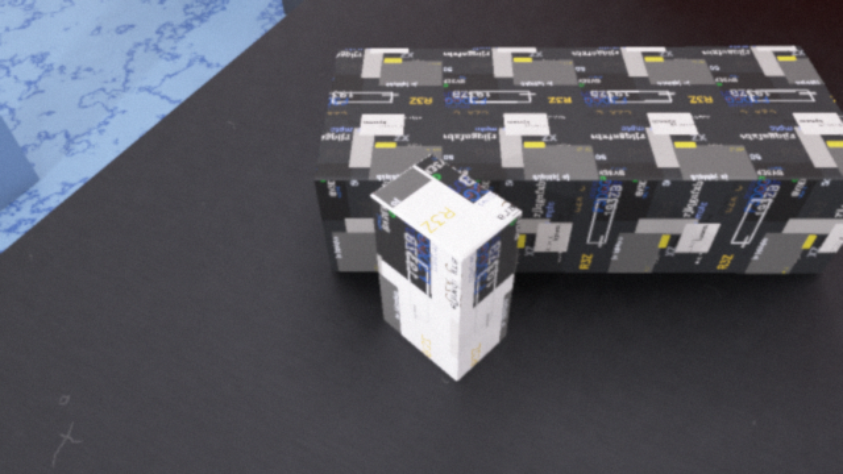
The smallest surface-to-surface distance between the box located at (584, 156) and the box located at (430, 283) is 0.5 cm.
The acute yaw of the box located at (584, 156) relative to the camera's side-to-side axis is 1 degree.
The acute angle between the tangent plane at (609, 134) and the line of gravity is 90 degrees.
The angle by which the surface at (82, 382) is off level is 0 degrees.
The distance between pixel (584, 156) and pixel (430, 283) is 8.4 cm.
